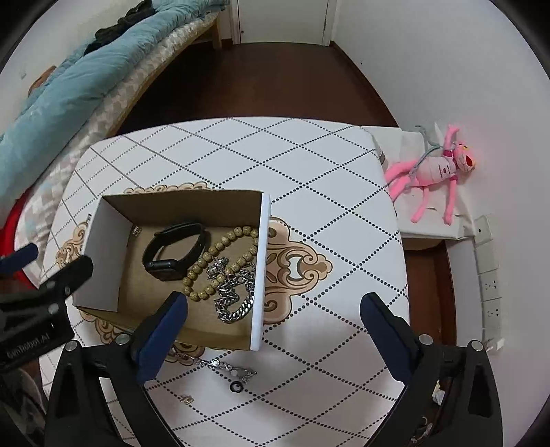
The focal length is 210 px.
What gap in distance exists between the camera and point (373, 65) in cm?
89.2

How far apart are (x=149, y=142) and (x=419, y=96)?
38.97 inches

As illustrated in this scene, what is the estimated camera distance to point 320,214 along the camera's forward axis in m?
0.238

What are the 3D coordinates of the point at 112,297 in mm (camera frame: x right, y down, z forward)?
(-183, 73, 182)

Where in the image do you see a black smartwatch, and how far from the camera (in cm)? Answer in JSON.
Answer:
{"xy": [175, 251], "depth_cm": 21.7}

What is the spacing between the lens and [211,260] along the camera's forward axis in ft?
0.694

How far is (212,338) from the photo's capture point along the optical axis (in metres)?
0.159

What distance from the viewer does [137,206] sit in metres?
0.187

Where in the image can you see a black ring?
(236, 387)

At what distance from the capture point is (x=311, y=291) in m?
0.207

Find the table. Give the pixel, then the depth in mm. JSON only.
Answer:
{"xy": [309, 165], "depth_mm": 264}

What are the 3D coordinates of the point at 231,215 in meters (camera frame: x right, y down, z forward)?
(-0.040, -0.018, 0.202)

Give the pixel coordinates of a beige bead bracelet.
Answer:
[220,254]

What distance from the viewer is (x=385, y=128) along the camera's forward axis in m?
0.624

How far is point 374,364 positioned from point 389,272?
0.347ft

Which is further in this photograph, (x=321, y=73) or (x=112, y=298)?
(x=321, y=73)

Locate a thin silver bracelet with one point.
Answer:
[223,366]

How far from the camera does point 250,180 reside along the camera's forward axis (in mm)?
254

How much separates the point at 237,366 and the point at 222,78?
1496mm

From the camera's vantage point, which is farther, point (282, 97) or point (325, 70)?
point (325, 70)

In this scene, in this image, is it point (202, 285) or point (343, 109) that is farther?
point (343, 109)

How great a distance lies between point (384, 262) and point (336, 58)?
6.236 ft

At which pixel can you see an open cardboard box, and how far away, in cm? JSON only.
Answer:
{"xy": [113, 248], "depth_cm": 19.1}
